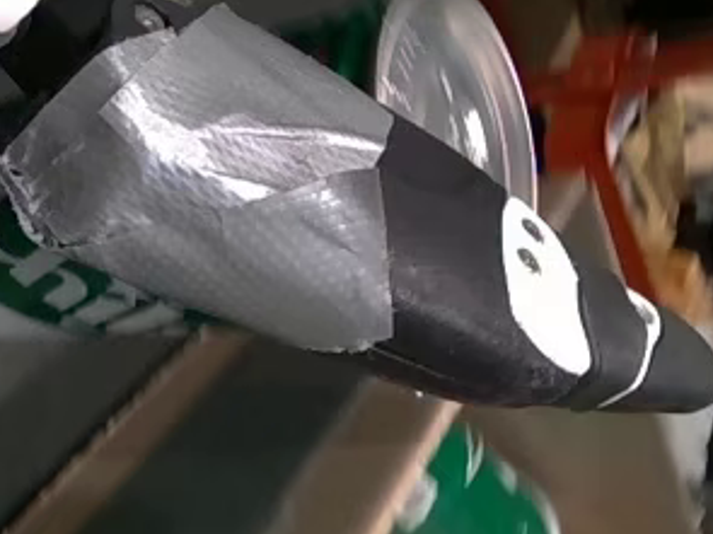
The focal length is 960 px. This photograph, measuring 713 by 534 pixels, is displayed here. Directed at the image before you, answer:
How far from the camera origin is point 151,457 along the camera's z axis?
0.754 ft

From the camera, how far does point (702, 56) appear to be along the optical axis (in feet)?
4.026

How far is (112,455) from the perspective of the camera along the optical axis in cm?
23.6

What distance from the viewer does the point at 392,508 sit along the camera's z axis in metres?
0.189

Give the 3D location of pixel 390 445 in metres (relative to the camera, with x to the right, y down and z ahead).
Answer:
(0.006, 0.036, 0.203)

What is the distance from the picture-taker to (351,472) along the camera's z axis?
199 mm

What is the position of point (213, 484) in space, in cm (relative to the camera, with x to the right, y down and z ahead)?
(-3.1, 4.6, 21.1)

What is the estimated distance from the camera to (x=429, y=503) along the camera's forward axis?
276 millimetres

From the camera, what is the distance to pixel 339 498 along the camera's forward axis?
0.193 metres

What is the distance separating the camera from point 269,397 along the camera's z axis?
0.770 ft

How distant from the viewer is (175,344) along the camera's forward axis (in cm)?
27.6
